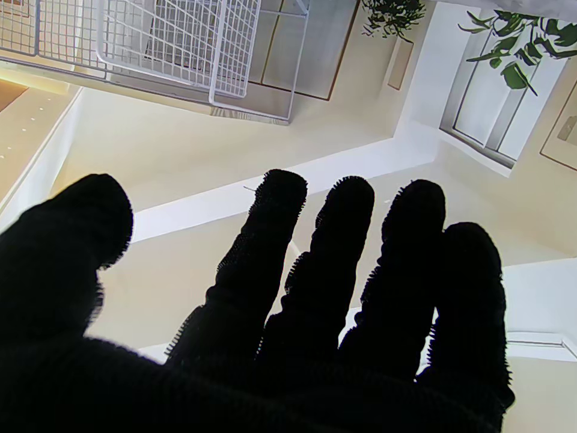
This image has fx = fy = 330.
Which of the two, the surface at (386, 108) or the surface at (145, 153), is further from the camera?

The surface at (145, 153)

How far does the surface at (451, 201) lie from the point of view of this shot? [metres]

0.496 m

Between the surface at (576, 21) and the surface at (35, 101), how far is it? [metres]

0.907 m

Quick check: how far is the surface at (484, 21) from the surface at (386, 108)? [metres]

0.169 m

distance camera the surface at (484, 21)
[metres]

0.464 m

